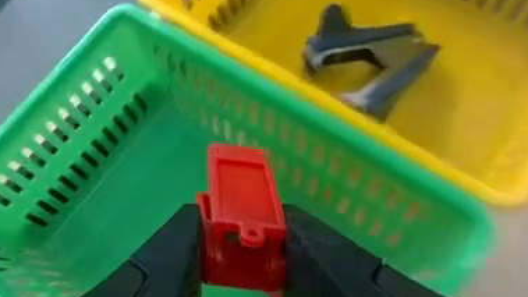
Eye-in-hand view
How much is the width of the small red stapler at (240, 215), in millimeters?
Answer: 18 mm
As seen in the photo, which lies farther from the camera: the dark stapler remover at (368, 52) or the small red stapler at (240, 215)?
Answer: the dark stapler remover
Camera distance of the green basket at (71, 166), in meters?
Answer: 0.202 m
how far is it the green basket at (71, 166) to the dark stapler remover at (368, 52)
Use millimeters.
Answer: 138 mm
